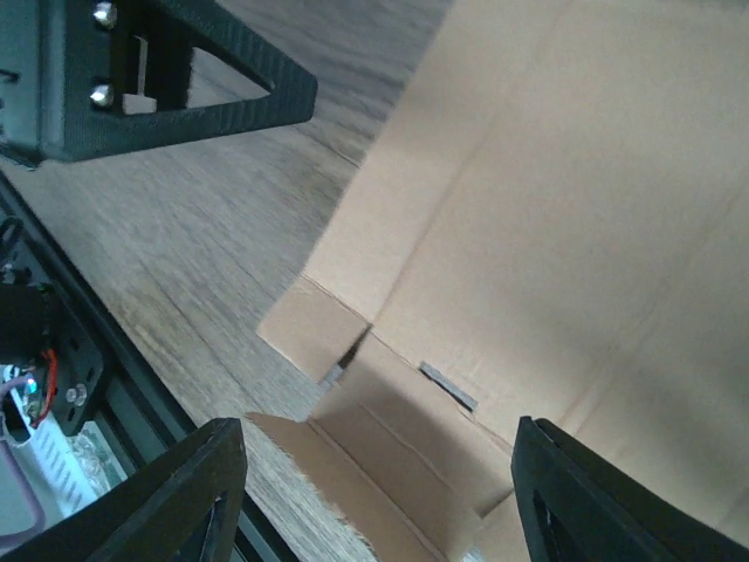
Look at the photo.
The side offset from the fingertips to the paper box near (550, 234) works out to 6.9 centimeters right.
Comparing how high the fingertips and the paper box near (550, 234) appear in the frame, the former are lower.
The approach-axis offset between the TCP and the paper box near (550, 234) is 10.3 centimeters.
